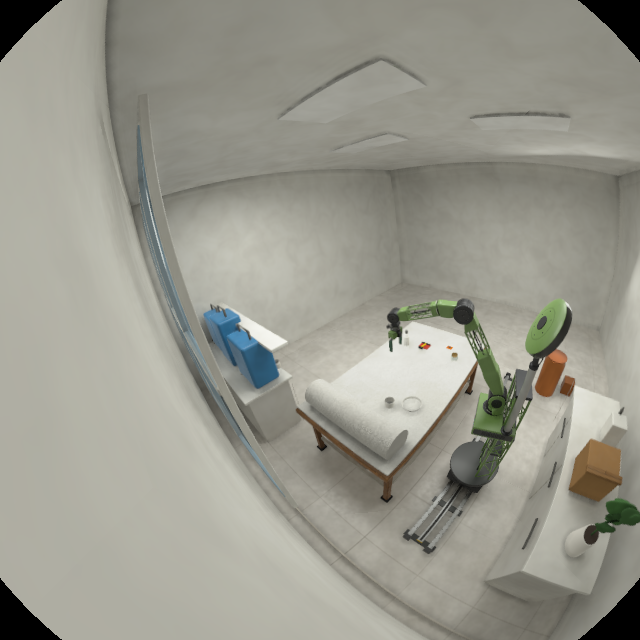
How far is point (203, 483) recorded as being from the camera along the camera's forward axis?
22.5 centimetres

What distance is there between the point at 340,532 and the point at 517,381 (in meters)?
1.86

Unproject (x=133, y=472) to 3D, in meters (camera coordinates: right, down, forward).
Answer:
(-0.103, 0.084, 0.090)

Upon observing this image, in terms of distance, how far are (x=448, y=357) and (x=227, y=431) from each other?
2868 mm

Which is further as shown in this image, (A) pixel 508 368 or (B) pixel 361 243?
(B) pixel 361 243

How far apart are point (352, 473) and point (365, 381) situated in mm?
974

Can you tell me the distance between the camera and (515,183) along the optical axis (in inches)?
127.80

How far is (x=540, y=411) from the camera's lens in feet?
6.76

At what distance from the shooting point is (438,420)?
1.77 m

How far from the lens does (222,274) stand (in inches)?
140.02

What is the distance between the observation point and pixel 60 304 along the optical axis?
0.09 metres

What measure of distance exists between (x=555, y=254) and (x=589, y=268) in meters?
0.82

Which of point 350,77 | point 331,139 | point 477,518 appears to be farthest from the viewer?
point 331,139

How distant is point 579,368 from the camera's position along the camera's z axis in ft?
7.53

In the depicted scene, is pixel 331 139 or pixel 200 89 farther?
pixel 331 139

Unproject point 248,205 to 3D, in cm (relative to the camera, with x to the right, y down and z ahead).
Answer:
(-112.6, -180.3, 351.0)

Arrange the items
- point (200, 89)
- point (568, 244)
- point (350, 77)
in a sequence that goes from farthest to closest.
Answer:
point (568, 244) > point (350, 77) > point (200, 89)

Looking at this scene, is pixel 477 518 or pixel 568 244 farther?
pixel 568 244

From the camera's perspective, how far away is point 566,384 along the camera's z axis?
6.653 feet

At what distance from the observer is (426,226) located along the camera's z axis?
17.549 feet

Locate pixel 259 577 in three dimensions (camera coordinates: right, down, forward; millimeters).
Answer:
(-53, 225, 127)

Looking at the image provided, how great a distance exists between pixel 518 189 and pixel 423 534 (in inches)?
220.54

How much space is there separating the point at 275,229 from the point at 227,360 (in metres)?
2.27
